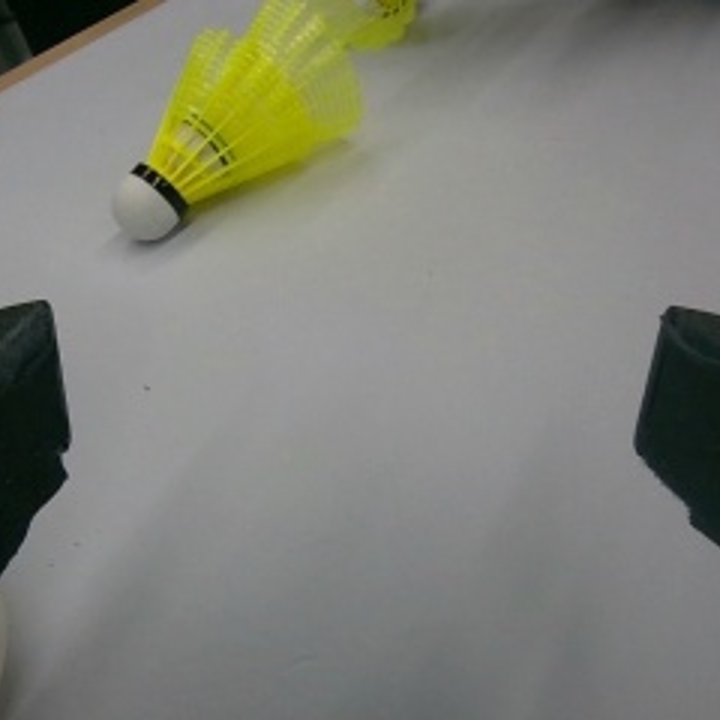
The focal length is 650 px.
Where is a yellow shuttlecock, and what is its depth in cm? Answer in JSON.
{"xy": [265, 100], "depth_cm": 25.5}
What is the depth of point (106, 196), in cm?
30.1
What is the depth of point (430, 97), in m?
0.317
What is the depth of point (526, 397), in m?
0.176
